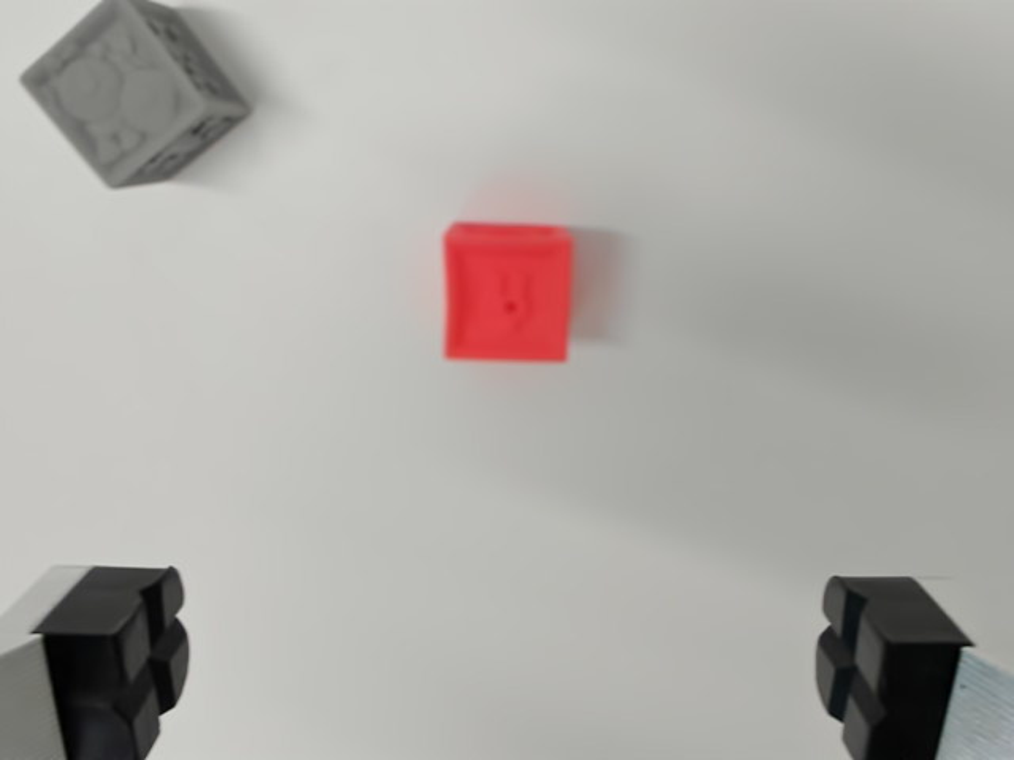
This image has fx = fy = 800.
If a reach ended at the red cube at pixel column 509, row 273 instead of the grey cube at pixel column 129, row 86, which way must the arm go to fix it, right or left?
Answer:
left
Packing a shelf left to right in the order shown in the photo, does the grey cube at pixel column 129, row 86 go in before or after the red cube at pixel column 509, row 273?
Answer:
before
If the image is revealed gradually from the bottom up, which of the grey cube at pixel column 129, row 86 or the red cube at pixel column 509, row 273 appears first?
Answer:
the red cube
